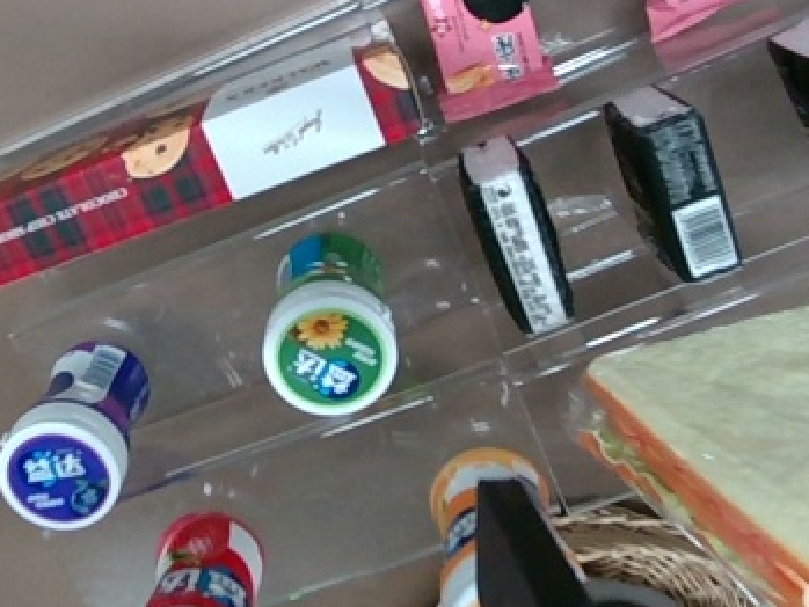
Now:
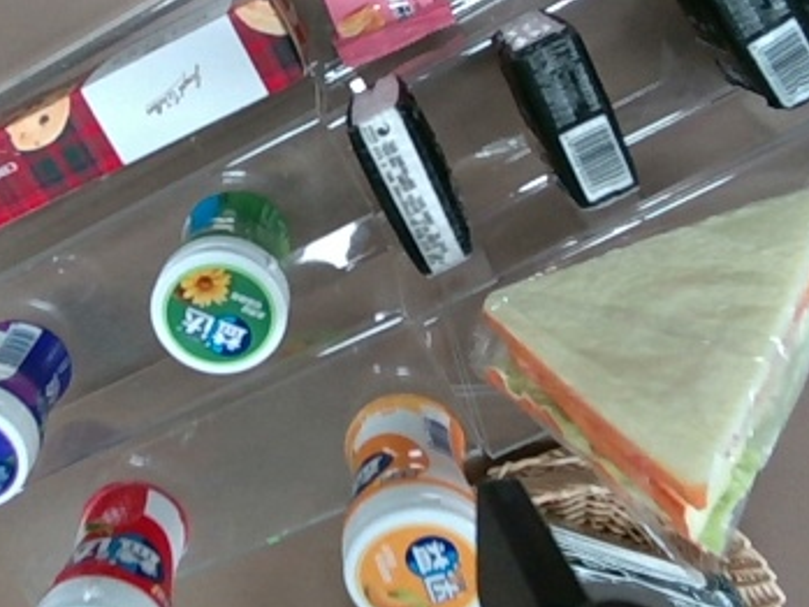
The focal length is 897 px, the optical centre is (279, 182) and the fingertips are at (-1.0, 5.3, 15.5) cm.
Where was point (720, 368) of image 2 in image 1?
out of view
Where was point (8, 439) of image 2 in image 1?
[102, 462]
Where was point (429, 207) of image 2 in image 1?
[539, 269]
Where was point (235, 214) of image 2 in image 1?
[341, 258]
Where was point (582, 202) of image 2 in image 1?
[686, 277]
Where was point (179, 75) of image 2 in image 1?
[300, 118]
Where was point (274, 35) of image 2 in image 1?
[398, 88]
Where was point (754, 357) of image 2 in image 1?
out of view
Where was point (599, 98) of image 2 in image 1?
[714, 179]
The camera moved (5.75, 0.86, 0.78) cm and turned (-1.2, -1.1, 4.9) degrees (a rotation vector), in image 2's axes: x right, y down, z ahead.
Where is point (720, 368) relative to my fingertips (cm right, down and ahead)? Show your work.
Same point in image 1: out of view, so can't triangulate
Estimated depth ≈ 28.8 cm
Right of the camera = (x - centre x) * depth / focal length = (720 - 279) * 28.8 / 897 = 14.2 cm
Down from the camera = (y - centre y) * depth / focal length = (368 - 182) * 28.8 / 897 = 6.0 cm
From the fingertips = (right, down, depth) - fingertips = (14.2, 6.0, 28.8) - (-1.0, 5.3, 15.5) = (15.2, 0.7, 13.3) cm
Between the fingers? no
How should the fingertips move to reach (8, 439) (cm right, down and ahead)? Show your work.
Same point in image 1: (102, 462)
Lens distortion: small
Without the rotation = (102, 462) rotated by (1.2, 1.1, -4.9) degrees = (144, 454)
Disparity in x = 144 - 8 = 136 px
Pixels from centre = 144 - 279 = -135 px
Depth = (focal length * move right - pixels from centre * move ahead) / disparity = (897 * 5.75 - (-135) * 0.78) / 136 = (5157.75 - (-105.3)) / 136 = 5263.05 / 136 = 38.7 cm
Right of the camera ≈ -11.8 cm
Down from the camera ≈ 11.2 cm
From the fingertips = (right, down, depth) - fingertips = (-11.8, 11.2, 38.7) - (-1.0, 5.3, 15.5) = (-10.8, 5.9, 23.2) cm
Between the fingers? no
